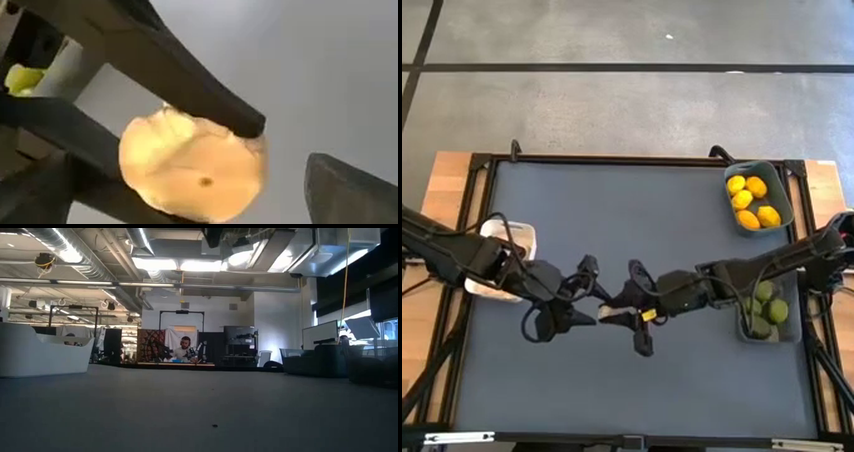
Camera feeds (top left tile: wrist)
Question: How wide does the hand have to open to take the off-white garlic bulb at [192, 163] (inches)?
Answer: 0.9

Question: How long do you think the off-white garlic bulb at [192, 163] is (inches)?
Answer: 1.2

